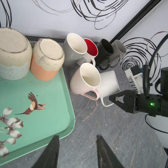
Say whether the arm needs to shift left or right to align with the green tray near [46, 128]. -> left
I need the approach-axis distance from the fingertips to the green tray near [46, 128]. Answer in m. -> 0.123 meters
